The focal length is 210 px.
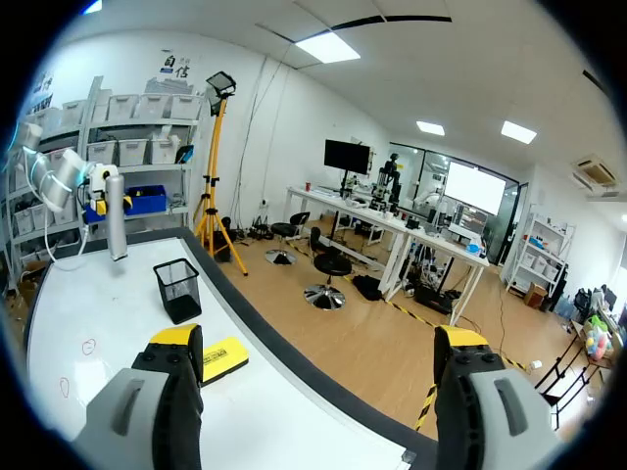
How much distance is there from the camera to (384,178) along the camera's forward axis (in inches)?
131.07

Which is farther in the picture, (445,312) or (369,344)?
(445,312)

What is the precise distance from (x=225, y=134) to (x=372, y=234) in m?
2.784

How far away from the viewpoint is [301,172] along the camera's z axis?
331.7 centimetres

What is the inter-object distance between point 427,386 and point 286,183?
3131mm

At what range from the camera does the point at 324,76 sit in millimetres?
2672

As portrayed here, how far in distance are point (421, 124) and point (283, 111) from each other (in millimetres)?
3054

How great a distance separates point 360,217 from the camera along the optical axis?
75.77 inches

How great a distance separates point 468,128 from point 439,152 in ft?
5.832

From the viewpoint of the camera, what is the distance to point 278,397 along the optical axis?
0.783ft

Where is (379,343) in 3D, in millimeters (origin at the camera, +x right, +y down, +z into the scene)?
(457, 774, 1360)

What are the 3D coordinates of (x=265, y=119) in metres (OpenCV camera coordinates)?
(-0.734, -1.676, 2.478)

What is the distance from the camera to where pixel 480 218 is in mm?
1510

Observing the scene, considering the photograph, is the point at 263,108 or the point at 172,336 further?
the point at 263,108

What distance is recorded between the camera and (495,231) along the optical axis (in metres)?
3.895

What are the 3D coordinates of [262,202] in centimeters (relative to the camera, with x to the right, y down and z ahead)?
(-83.0, -55.3, 293.4)

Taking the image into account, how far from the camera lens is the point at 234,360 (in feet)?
0.853

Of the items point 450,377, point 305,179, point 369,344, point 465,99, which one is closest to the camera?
point 450,377

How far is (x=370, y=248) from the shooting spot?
130.11 inches

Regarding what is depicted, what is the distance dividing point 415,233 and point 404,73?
7.625 ft

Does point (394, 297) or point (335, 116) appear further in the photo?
point (335, 116)

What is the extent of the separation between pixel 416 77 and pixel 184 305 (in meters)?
3.339

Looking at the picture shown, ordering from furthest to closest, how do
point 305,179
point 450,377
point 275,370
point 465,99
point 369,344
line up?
point 305,179 > point 465,99 > point 369,344 > point 275,370 > point 450,377
